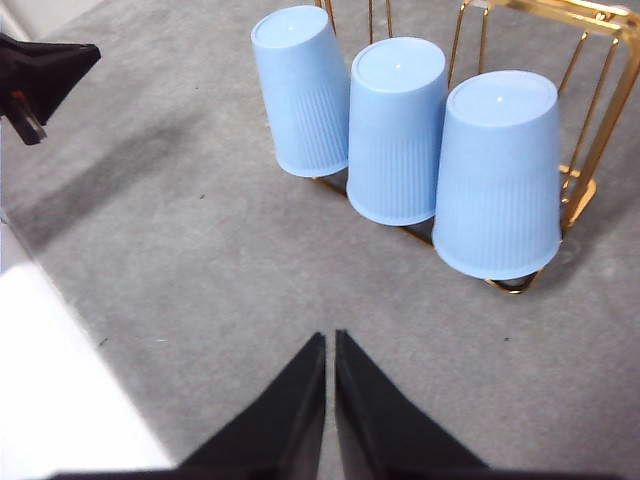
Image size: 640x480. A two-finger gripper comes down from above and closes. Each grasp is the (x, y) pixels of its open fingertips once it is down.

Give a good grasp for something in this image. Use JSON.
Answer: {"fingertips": [[435, 173], [567, 127]]}

